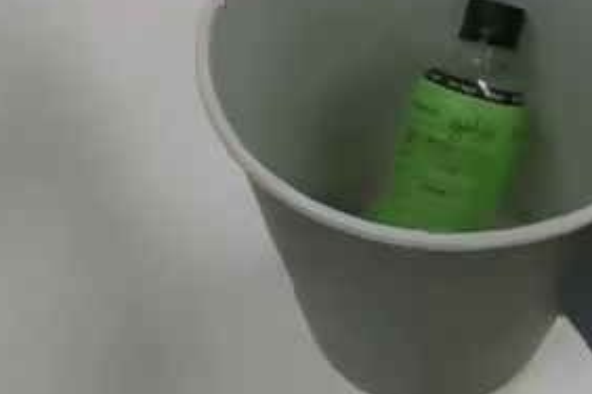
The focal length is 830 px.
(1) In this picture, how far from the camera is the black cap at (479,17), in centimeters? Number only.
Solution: 41.4
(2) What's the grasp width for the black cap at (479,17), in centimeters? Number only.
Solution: 2.0
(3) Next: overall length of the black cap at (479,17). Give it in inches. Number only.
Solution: 1.1
